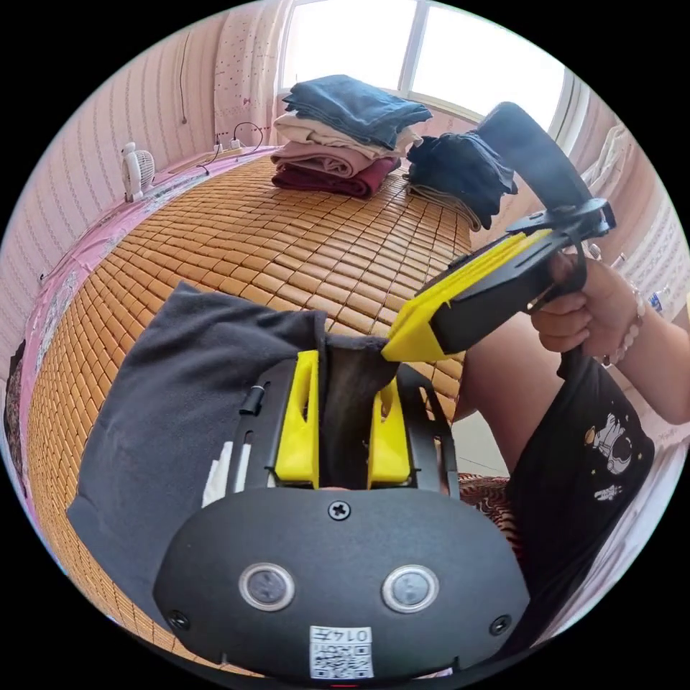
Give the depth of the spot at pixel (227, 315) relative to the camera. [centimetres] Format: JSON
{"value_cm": 22.1}
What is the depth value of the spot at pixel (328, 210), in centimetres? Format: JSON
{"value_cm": 38.5}
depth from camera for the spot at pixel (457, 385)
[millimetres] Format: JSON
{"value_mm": 232}
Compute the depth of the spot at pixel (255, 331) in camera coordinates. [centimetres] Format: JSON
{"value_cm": 21.7}
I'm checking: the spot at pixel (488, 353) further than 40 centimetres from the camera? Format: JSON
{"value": false}
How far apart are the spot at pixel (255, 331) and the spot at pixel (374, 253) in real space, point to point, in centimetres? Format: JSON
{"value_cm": 23.4}
